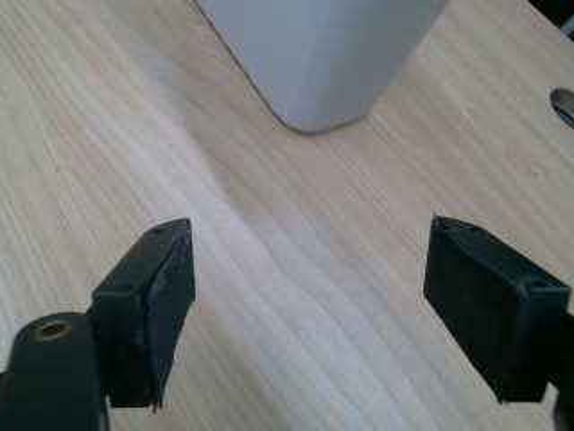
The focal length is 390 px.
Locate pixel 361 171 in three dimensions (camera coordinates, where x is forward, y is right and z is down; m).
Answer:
(0.222, 0.042, -0.025)

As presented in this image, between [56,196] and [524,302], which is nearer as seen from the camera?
[524,302]

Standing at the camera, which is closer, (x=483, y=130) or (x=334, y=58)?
(x=334, y=58)

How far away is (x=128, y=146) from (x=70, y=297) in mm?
75

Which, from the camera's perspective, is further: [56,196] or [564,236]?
[564,236]

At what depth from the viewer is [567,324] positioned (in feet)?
0.217

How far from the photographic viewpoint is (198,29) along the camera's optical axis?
0.772 feet

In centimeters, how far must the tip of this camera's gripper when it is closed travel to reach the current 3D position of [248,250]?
7.3

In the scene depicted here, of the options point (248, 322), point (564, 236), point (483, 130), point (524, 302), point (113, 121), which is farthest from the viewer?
point (483, 130)

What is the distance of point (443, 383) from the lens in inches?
7.08

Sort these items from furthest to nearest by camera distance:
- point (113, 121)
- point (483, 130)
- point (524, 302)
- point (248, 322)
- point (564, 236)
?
point (483, 130) → point (564, 236) → point (113, 121) → point (248, 322) → point (524, 302)

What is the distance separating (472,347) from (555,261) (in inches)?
7.72

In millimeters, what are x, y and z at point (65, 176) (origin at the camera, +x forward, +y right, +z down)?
(172, -99, -17)

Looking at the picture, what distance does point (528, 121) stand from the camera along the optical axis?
0.950 feet

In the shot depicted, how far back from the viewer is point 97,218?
6.59 inches

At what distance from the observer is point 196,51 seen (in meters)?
0.227

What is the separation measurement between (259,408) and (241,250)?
0.067 meters

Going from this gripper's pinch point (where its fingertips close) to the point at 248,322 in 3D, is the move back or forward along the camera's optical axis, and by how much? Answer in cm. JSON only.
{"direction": "forward", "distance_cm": 5.4}

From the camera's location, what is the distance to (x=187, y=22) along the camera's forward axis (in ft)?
0.772

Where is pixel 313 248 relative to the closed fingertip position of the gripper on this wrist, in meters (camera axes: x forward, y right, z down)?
(0.079, 0.006, 0.010)

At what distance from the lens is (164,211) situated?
178mm

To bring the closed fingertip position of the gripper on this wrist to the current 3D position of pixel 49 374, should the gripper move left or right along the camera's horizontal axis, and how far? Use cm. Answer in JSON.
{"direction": "left", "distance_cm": 3.9}

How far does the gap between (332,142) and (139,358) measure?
18.0 centimetres

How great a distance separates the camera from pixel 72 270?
0.156 m

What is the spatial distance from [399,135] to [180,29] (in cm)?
14.8

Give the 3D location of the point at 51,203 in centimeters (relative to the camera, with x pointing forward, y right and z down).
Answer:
(16.5, -10.2, -0.5)
